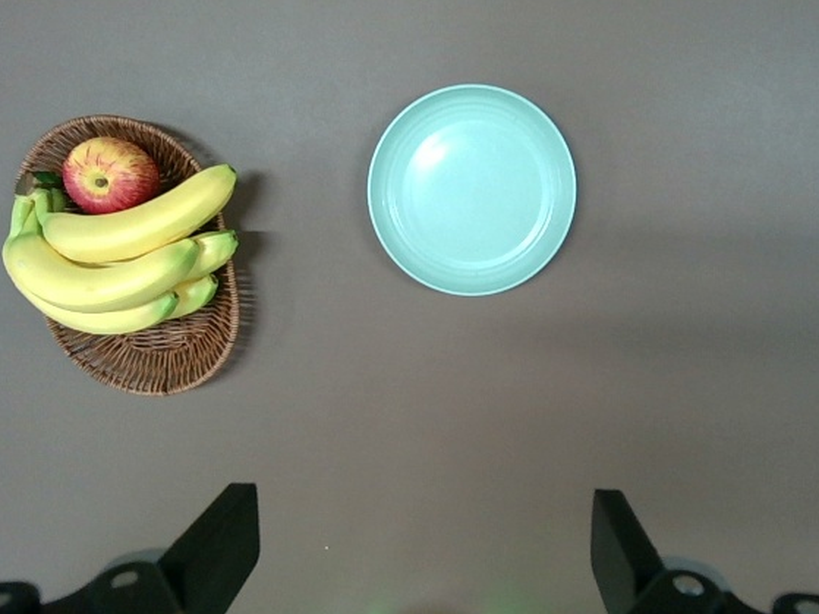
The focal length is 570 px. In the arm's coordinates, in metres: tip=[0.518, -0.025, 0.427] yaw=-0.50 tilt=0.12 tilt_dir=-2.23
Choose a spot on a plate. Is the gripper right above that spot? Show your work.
Plate: pixel (472, 169)
Where the gripper would land: (459, 282)
Error right in the picture ≈ 0.014 m
Error up in the picture ≈ 0.112 m
Picture right, in the arm's axes = (cos(yaw), sin(yaw)) = (cos(-0.50), sin(-0.50)) = (0.878, -0.479)
Picture up, in the arm's axes = (-sin(yaw), cos(yaw)) = (0.479, 0.878)
Move = error right · picture right + error up · picture up = 0.014 · (0.878, -0.479) + 0.112 · (0.479, 0.878) = (0.066, 0.092) m
Target = tip + move = (0.518, -0.025) + (0.066, 0.092) = (0.584, 0.067) m
Length of the move = √(0.066² + 0.092²) = 0.113 m
Lined up (within 0.02 m)? 0.113 ≥ 0.02, so no
